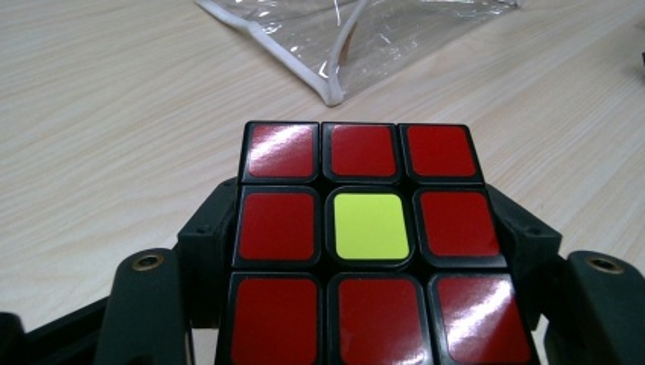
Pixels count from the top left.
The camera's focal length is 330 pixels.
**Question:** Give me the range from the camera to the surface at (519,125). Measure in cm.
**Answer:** The depth is 23.1 cm.

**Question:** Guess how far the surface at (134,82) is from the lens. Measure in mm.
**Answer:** I'd say 245 mm.

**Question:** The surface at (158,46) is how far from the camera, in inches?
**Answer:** Estimated at 10.8 in.

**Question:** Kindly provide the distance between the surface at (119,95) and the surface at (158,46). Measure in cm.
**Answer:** 6.3 cm or so.

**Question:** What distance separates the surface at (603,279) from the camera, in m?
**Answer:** It's roughly 0.061 m from the lens.

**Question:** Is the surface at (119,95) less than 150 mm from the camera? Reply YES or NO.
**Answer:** NO

